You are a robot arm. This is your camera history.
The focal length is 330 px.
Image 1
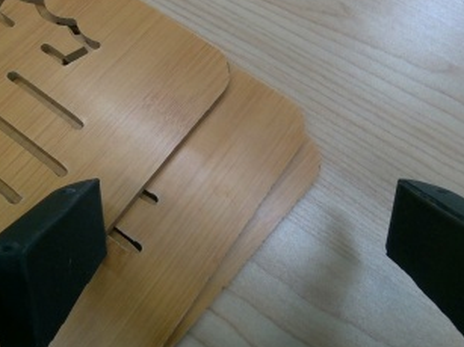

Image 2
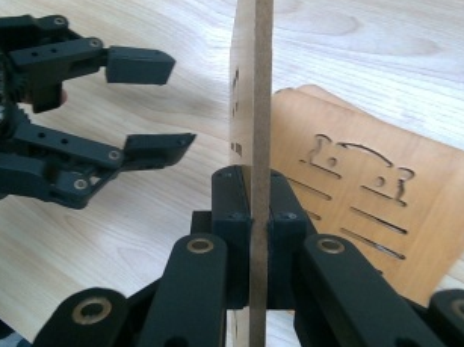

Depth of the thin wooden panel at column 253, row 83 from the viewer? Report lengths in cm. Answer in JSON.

{"estimate_cm": 7.9}

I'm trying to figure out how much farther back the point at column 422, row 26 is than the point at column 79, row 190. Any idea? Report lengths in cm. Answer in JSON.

{"estimate_cm": 5.8}

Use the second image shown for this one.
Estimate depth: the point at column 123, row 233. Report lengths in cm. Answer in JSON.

{"estimate_cm": 26.9}

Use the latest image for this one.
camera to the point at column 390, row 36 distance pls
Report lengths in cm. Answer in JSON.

{"estimate_cm": 21.2}

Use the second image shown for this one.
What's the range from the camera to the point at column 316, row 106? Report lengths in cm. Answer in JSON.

{"estimate_cm": 21.7}

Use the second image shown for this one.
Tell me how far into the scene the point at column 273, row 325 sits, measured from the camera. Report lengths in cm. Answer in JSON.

{"estimate_cm": 23.8}

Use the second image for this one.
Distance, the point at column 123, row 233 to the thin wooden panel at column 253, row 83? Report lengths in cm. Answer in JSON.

{"estimate_cm": 22.4}

